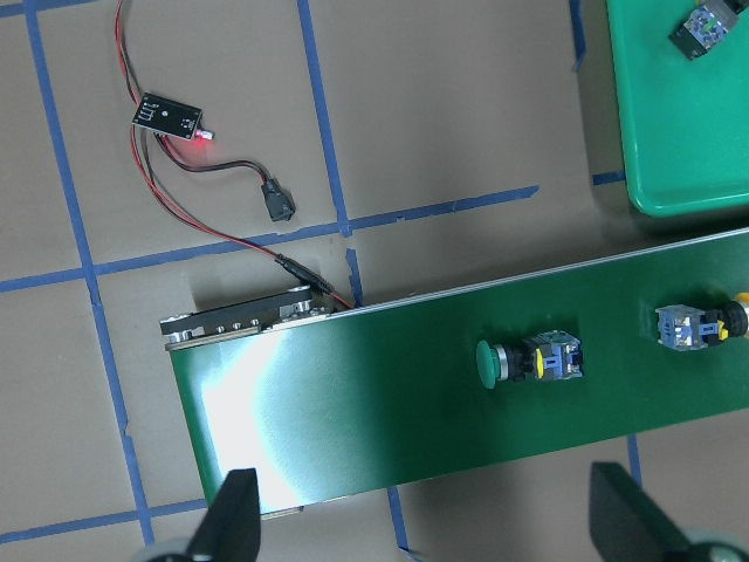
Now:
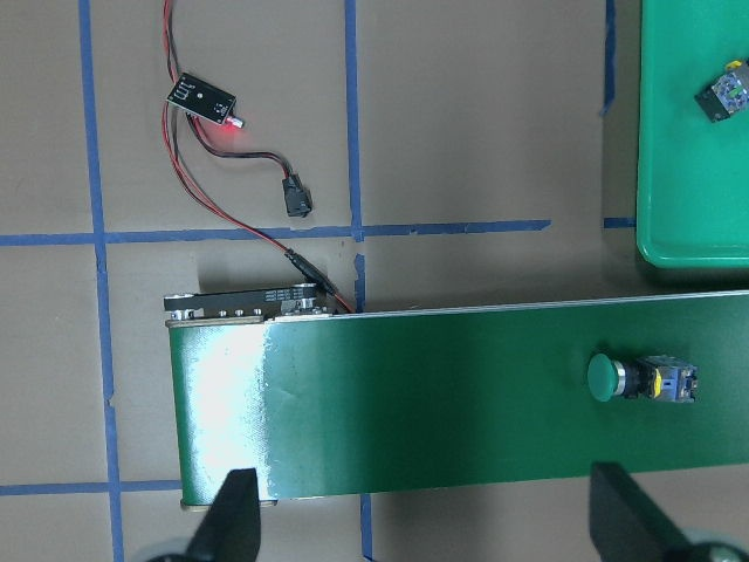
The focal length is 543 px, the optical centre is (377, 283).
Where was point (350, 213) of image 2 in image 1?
[334, 209]
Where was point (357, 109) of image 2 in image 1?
[326, 103]
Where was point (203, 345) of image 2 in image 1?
[205, 364]
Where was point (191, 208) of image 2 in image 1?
[175, 228]
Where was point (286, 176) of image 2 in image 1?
[264, 181]
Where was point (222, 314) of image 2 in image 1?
[220, 330]
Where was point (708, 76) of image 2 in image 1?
[680, 13]
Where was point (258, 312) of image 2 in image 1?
[255, 322]
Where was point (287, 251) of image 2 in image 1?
[277, 256]
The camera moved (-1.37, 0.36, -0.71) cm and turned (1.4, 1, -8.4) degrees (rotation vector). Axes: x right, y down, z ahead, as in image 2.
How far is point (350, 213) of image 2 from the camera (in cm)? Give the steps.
In image 1: (334, 209)
Lens distortion: small
Without the rotation = (334, 209) rotated by (-1.4, -1, 8.4) degrees = (335, 216)
Parallax in x = 335 − 350 = -15 px
Pixels from centre = 335 − 377 = -42 px
Depth = (focal length × move right − pixels from centre × move ahead) / parallax = (543 × (-1.37) − (-42) × (-0.71)) / (-15) = (-743.91 − 29.82) / (-15) = -773.73 / (-15) = 51.6 cm
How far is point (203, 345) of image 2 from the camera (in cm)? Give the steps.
In image 1: (205, 364)
Lens distortion: small
Without the rotation = (205, 364) rotated by (-1.4, -1, 8.4) degrees = (183, 351)
Parallax in x = 183 − 203 = -20 px
Pixels from centre = 183 − 377 = -194 px
Depth = (focal length × move right − pixels from centre × move ahead) / parallax = (543 × (-1.37) − (-194) × (-0.71)) / (-20) = (-743.91 − 137.74) / (-20) = -881.65 / (-20) = 44.1 cm
